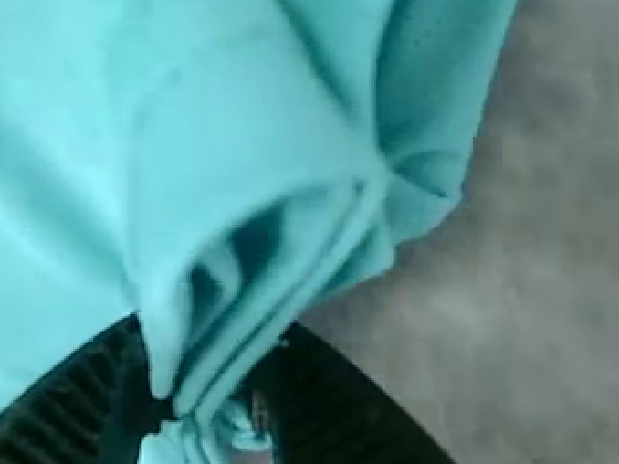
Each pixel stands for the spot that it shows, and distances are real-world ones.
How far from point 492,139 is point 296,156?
1.43 inches

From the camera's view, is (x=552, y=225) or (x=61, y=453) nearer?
(x=61, y=453)

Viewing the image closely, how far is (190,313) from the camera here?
4.91 inches

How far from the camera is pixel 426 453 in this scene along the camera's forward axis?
10.0 cm

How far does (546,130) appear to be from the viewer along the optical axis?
0.132 m

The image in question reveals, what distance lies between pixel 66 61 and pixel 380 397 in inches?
2.63

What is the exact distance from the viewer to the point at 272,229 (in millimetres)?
122

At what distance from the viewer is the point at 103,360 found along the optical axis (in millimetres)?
116

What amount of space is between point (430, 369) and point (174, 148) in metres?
0.070

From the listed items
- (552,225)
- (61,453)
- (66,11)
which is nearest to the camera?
(61,453)

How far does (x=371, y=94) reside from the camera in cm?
11.9

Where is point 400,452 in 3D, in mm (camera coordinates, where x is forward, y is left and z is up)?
(101, -11, -26)

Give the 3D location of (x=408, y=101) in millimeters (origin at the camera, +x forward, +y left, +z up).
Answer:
(123, -14, 19)

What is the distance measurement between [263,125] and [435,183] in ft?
0.103

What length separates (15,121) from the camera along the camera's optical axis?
13.0cm

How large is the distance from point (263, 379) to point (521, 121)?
0.055 metres

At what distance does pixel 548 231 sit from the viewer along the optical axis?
0.141 m

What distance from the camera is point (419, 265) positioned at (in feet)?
0.475

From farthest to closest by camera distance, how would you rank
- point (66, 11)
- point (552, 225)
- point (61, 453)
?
point (552, 225) → point (66, 11) → point (61, 453)

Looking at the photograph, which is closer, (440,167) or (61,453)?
(61,453)

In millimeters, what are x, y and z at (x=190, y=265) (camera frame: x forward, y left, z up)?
(118, 17, -5)

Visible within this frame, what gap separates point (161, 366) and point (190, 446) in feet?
0.101
